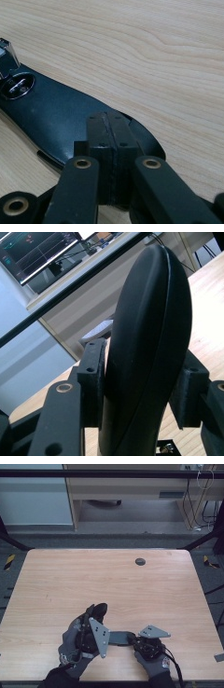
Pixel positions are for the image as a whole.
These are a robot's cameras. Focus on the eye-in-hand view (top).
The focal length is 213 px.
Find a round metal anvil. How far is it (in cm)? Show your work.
Position in the image: (17, 86)
Edge pixels: (1, 97), (33, 76)
Apparent size = sqrt((33 - 1)**2 + (97 - 76)**2) = 38 px
Real size ~ 2.7 cm
Distance = focal length * real size / apparent size = 213 * 2.7 / 38 = 15.1 cm
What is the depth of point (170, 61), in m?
0.17
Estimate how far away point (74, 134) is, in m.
0.10
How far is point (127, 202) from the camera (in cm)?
7.8
